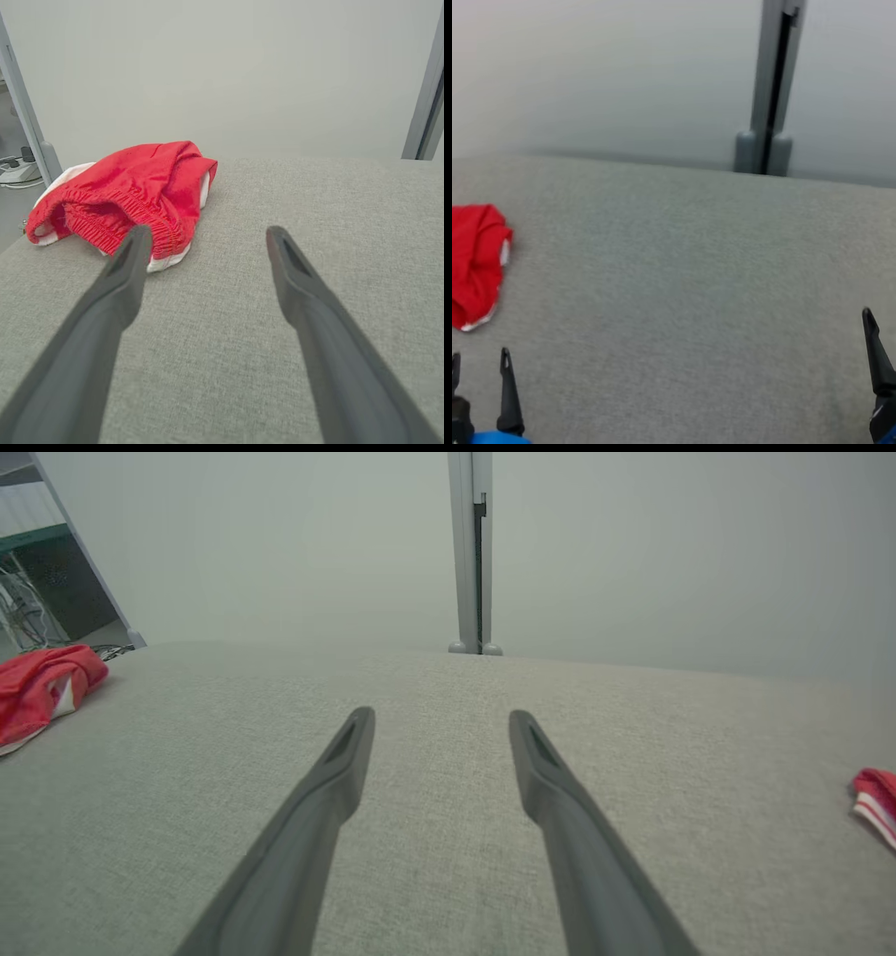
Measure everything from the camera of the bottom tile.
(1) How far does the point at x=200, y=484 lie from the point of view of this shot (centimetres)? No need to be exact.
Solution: About 66 centimetres
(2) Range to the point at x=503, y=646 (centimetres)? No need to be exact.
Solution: About 67 centimetres
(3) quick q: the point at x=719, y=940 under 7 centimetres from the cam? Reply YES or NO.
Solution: NO
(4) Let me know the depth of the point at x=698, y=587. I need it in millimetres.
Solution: About 510 millimetres
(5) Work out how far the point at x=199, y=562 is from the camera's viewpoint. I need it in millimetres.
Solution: About 764 millimetres
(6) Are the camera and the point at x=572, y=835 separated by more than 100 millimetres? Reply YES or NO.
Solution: NO
